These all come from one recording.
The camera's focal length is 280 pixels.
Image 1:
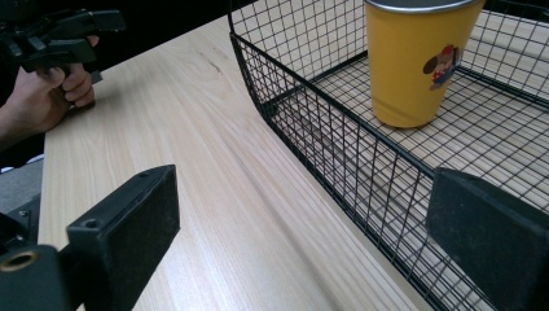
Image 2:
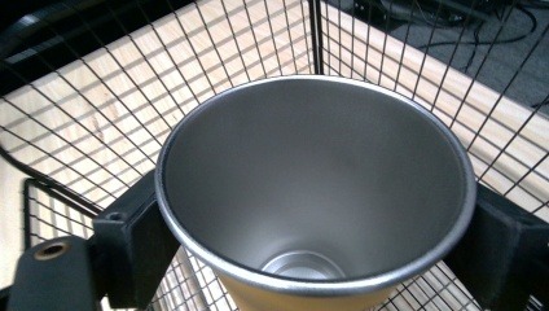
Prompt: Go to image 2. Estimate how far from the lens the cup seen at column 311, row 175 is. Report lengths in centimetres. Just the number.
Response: 12.5

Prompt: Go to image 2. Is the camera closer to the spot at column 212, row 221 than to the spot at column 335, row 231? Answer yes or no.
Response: Yes.

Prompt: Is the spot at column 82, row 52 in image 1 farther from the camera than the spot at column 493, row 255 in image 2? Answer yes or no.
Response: Yes.

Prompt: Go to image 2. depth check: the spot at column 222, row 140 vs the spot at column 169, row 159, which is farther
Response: spot at column 222, row 140

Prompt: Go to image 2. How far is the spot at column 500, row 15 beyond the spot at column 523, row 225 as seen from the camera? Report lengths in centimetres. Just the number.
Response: 123.1

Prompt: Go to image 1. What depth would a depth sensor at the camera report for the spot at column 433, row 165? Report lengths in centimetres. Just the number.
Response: 23.3

